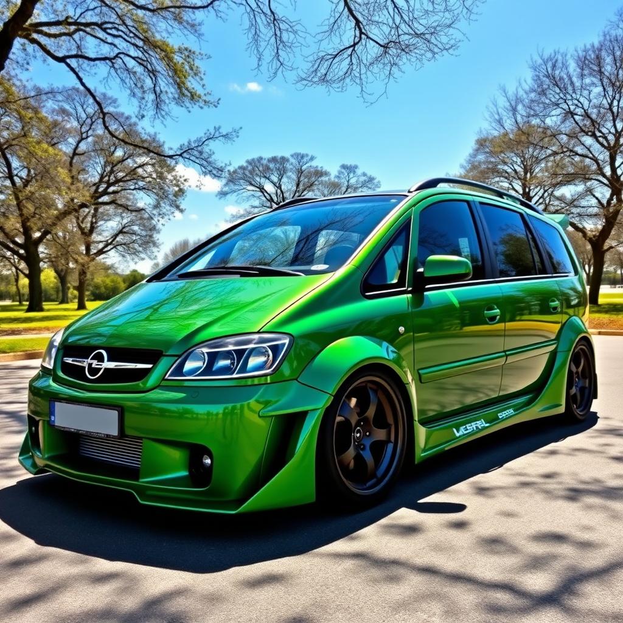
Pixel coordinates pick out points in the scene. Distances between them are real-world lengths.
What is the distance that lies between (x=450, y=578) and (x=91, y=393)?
1.82 metres

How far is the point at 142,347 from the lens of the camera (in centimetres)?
288

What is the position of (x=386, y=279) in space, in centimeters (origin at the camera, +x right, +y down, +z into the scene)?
(43, -18, 349)

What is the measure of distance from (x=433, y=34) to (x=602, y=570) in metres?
9.41

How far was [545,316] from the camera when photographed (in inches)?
188

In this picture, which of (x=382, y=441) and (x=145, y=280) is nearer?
(x=382, y=441)

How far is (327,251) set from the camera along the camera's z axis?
3568mm

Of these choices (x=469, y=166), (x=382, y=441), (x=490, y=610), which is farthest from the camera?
(x=469, y=166)

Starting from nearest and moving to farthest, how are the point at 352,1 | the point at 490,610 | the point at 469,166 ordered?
the point at 490,610
the point at 352,1
the point at 469,166

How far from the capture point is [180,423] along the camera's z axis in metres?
2.65

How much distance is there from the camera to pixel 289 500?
2.71 metres

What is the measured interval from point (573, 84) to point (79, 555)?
2964 cm

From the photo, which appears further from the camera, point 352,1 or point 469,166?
point 469,166

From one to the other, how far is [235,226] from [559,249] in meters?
2.99

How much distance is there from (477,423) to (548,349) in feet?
4.26

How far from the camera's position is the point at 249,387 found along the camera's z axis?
2.69 meters

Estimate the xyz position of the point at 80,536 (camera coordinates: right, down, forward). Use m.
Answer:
(-1.07, 1.04, 2.79)

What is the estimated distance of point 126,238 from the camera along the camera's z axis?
44688 mm

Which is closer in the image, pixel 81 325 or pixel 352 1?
pixel 81 325

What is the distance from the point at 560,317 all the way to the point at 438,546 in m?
2.95

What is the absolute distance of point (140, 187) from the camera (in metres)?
36.0

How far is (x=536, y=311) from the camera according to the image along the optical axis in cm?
464

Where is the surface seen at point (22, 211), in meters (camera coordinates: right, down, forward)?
(-11.22, -3.88, 23.39)
